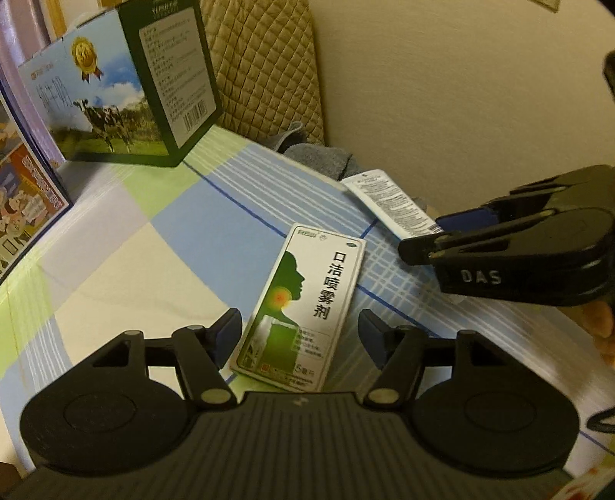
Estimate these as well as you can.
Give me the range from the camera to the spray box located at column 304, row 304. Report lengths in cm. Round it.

19 cm or so.

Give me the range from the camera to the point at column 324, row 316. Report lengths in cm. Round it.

19 cm or so.

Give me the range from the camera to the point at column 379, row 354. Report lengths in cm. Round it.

11 cm or so.

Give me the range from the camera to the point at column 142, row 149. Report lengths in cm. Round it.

28 cm or so.

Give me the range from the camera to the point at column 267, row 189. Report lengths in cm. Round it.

30 cm or so.

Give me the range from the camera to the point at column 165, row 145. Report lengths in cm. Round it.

28 cm or so.

